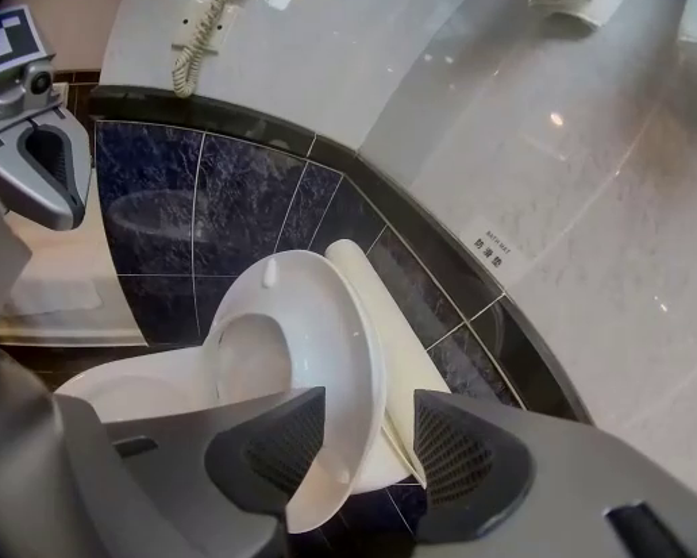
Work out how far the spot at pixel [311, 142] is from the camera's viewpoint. Looks like 41.2 cm.
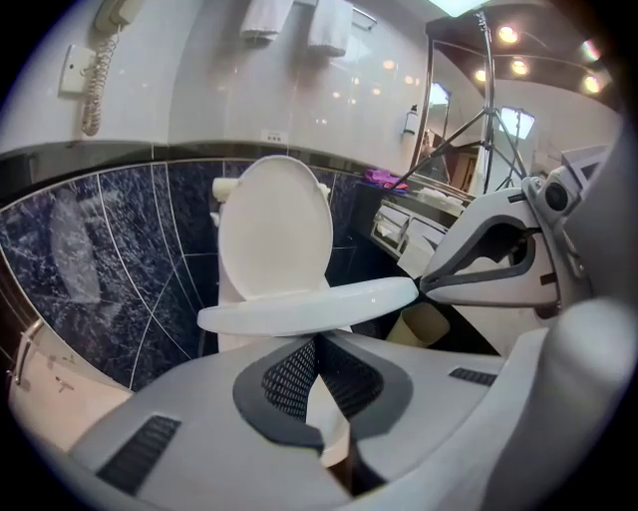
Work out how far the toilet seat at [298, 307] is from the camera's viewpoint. Looks like 8.4 cm.
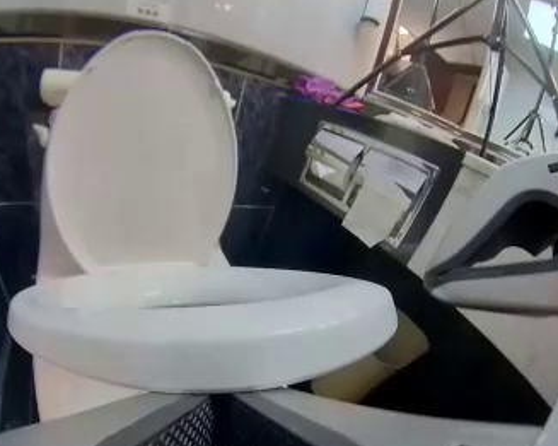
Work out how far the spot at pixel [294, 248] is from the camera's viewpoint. Looks like 108.2 cm.
